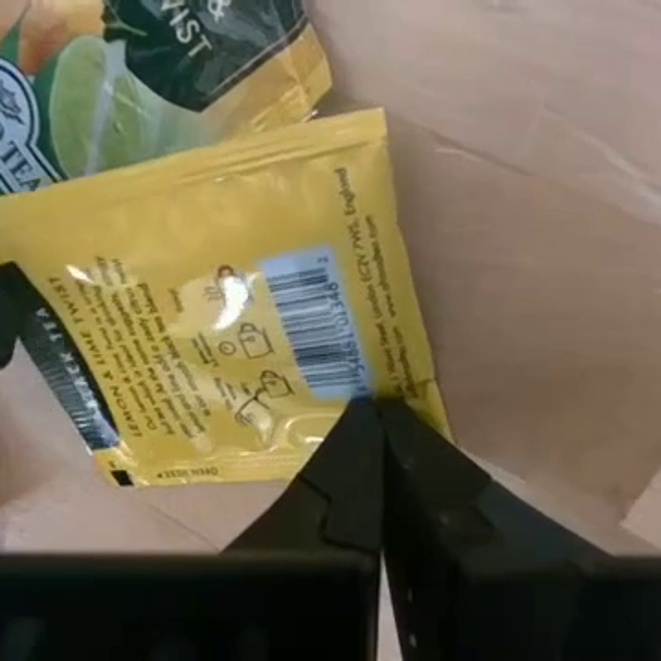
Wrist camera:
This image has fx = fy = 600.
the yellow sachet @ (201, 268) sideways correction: Left: 32 millimeters
